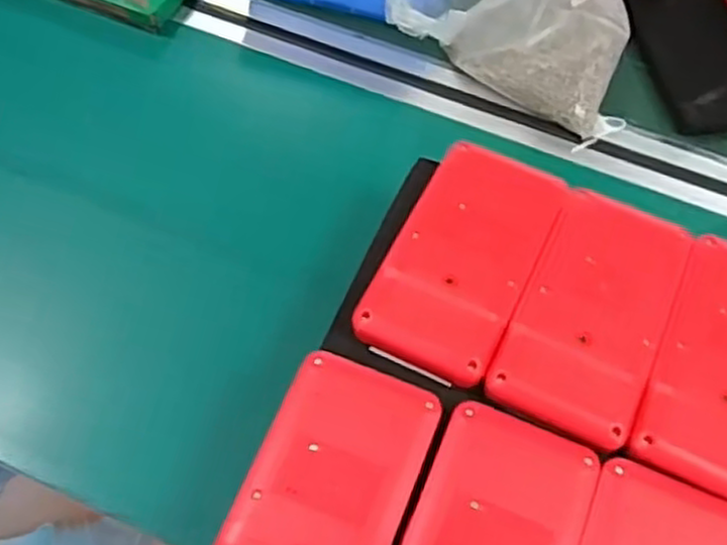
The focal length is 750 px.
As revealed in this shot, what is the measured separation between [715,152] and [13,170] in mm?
481

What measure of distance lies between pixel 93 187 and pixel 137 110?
0.067 meters

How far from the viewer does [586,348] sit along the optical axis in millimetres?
321

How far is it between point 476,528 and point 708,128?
331mm

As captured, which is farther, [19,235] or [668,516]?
[19,235]

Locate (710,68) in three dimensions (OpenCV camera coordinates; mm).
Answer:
(234, -137, 503)

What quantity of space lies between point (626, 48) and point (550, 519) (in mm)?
348

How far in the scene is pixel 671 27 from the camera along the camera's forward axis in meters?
0.523

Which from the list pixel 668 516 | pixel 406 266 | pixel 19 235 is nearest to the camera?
pixel 668 516

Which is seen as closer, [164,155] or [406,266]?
[406,266]

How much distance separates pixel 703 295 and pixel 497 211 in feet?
0.329

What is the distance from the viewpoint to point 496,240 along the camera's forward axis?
1.148 ft

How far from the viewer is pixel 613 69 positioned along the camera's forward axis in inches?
19.19

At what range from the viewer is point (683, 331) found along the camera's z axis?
1.079 feet

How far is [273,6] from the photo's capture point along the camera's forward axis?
1.729 ft

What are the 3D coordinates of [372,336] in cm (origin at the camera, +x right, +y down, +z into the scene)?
(0.4, 2.8, 32.5)

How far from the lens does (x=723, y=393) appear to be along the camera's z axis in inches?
12.36

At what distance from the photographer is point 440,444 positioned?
0.991 feet

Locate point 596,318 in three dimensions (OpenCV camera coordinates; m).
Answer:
(0.103, 0.020, 0.330)

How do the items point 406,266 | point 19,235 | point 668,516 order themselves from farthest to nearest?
point 19,235
point 406,266
point 668,516

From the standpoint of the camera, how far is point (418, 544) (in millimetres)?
283

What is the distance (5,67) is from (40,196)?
9.2 centimetres

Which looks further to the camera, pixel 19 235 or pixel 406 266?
pixel 19 235
